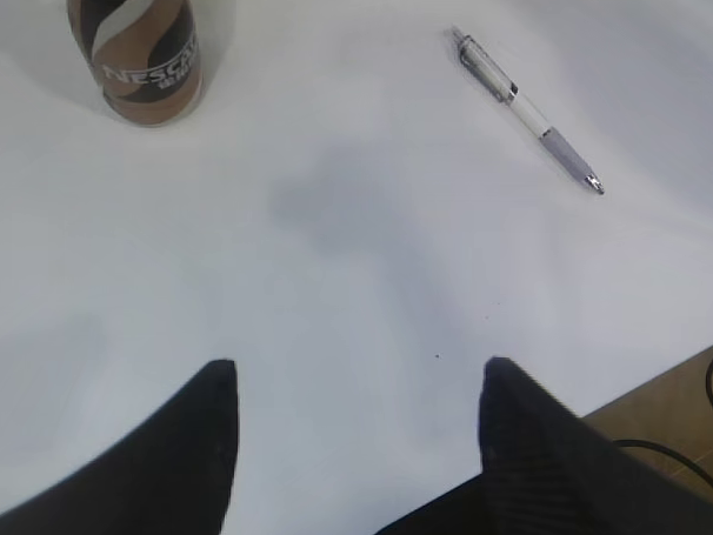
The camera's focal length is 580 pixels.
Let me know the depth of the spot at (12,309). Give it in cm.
roughly 30.6 centimetres
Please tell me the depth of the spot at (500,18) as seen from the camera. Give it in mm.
roughly 401 millimetres
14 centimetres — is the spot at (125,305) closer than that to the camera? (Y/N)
N
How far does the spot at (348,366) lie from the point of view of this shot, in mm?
roughly 335 millimetres
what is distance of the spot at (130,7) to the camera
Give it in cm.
roughly 24.4 centimetres
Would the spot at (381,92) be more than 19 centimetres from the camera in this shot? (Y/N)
Y
